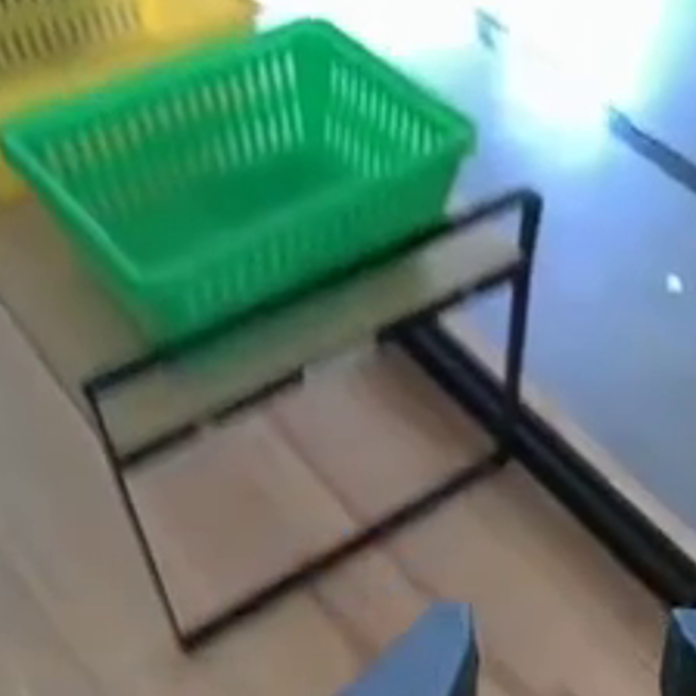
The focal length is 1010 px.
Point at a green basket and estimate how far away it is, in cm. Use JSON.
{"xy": [256, 160], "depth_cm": 46.4}
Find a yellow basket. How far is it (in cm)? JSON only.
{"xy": [1, 26], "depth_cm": 50.8}
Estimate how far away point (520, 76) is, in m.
2.422
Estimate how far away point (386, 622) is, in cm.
49.9
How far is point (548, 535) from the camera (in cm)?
54.0
